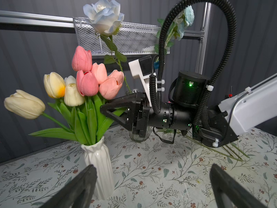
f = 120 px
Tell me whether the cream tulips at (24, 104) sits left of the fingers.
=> yes
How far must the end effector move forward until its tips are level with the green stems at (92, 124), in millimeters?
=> 136
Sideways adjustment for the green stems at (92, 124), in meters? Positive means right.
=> -0.124
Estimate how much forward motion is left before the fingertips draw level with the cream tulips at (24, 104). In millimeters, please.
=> 94
